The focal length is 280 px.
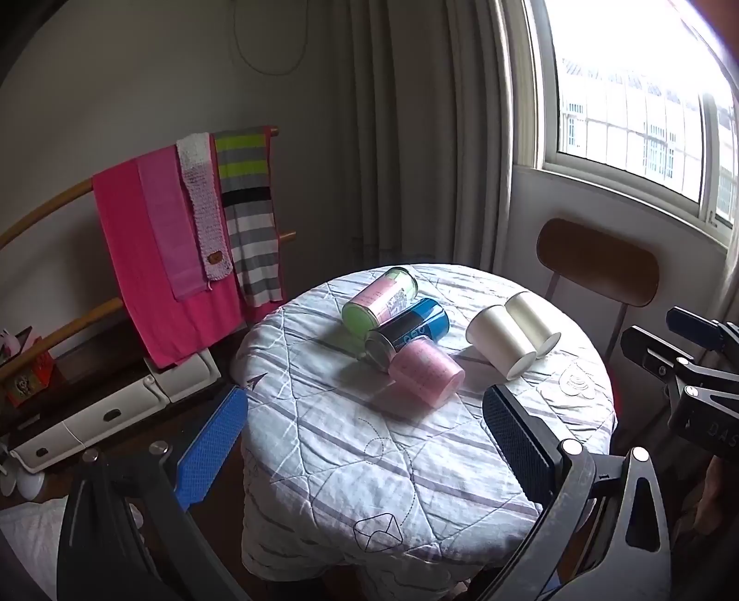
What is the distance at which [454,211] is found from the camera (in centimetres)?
99.3

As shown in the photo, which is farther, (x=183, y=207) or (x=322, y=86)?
(x=322, y=86)

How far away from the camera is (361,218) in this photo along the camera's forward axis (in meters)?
1.461

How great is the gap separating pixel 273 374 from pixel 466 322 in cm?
30.6

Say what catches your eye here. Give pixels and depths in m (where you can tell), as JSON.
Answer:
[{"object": "white appliance", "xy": [116, 407]}, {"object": "wooden chair", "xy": [598, 268], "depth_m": 0.631}, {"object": "pink cup", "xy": [427, 372], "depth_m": 0.293}, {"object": "round table", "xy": [370, 467], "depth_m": 0.247}]

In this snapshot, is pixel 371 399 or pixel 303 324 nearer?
pixel 371 399

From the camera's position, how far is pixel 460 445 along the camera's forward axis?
0.258 m

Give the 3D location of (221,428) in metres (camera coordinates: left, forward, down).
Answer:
(0.050, 0.084, 0.043)

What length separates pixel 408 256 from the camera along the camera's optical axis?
1.285 meters

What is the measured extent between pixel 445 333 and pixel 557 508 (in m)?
0.354

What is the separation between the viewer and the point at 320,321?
46.4 cm

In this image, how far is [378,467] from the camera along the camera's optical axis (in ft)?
0.809

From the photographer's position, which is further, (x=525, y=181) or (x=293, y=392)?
(x=525, y=181)

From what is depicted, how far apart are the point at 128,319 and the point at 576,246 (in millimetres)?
1769

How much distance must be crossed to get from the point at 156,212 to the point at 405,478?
103.7 centimetres

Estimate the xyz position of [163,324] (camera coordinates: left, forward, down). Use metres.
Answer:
(0.748, 0.877, 0.073)

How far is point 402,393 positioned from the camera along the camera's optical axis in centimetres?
32.9

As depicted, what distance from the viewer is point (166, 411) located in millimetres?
1013
